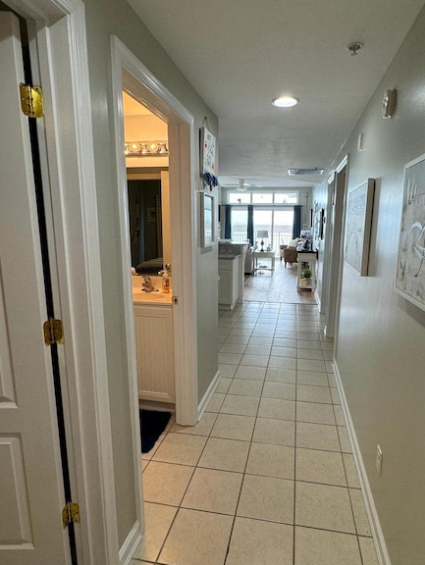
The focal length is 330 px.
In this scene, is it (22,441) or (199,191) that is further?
(199,191)

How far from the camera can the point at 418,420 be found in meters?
1.14

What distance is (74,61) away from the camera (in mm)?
1084

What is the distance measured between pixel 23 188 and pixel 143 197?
1.79m

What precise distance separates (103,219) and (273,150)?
3719mm

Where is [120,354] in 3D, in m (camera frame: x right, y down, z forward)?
(-0.38, 0.30, 1.44)

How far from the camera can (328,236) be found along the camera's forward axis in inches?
200

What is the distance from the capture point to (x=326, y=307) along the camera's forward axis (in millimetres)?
4873

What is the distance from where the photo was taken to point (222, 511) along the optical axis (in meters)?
1.78

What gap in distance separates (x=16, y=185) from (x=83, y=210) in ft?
0.68

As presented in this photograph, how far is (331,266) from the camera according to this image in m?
4.34

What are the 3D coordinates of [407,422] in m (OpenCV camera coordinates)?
(0.77, 0.55, 1.24)

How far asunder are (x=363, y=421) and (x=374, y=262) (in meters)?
0.98

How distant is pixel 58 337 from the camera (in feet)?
4.06

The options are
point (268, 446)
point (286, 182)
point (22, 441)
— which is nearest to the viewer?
point (22, 441)

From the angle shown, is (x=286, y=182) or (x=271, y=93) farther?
(x=286, y=182)

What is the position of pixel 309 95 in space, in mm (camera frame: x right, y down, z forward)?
(701, -1326, 2331)

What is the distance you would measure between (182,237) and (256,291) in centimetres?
518

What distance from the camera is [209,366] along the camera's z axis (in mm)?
2915

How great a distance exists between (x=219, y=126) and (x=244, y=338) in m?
2.56

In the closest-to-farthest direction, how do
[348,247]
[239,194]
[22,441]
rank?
[22,441], [348,247], [239,194]

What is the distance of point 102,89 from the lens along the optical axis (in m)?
1.26

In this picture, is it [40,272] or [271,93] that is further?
[271,93]
